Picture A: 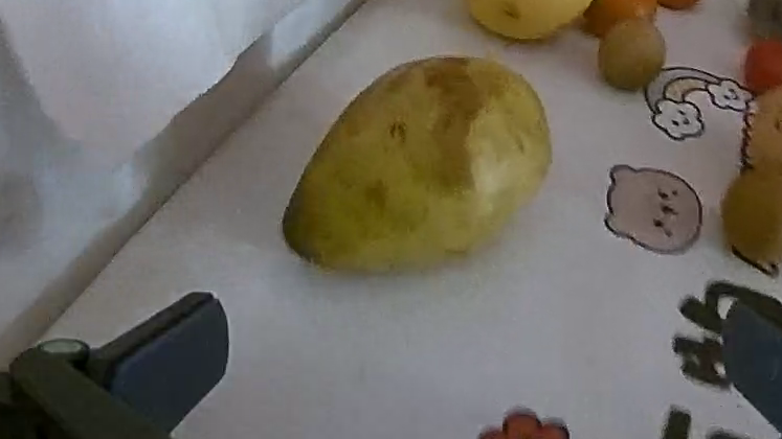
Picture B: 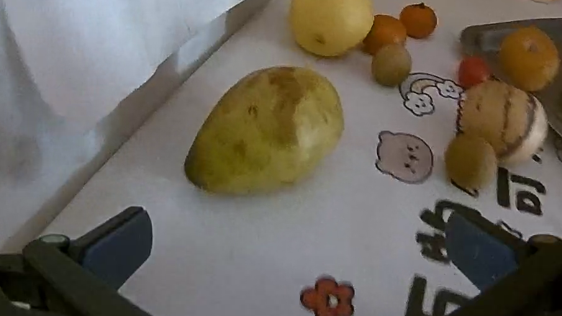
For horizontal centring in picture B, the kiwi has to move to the left.
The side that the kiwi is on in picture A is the right.
